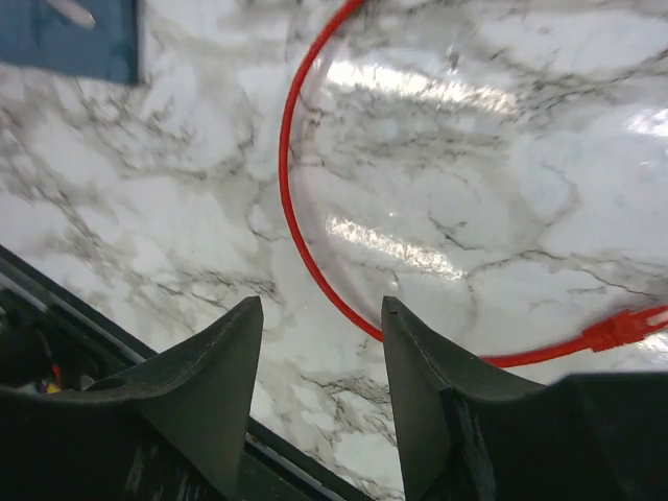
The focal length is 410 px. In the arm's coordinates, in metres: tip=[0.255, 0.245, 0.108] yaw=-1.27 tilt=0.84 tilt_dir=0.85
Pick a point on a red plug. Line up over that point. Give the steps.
Red plug: at (627, 328)
Going straight down, the gripper lands at: (409, 260)
Error right in the image ≈ 0.103 m
Error up in the image ≈ -0.018 m
Image right, in the arm's axes = (cos(yaw), sin(yaw)) = (cos(-1.27), sin(-1.27)) = (0.296, -0.955)
Image up, in the arm's axes = (-sin(yaw), cos(yaw)) = (0.955, 0.296)
Move = error right × image right + error up × image up = 0.103 × (0.296, -0.955) + (-0.018) × (0.955, 0.296) = (0.013, -0.104) m
Target = tip + move = (0.255, 0.245) + (0.013, -0.104) = (0.268, 0.141) m
Length of the move = √(0.013² + (-0.104)²) = 0.105 m
Already lined up (within 0.02 m)? 0.105 ≥ 0.02, so no
